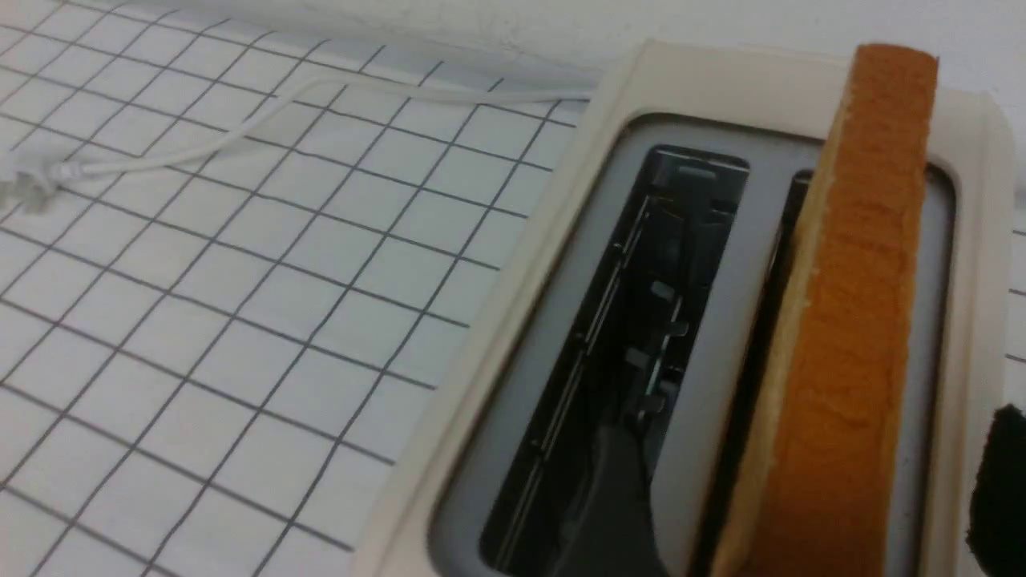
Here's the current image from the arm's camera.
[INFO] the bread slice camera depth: 10.0 centimetres.
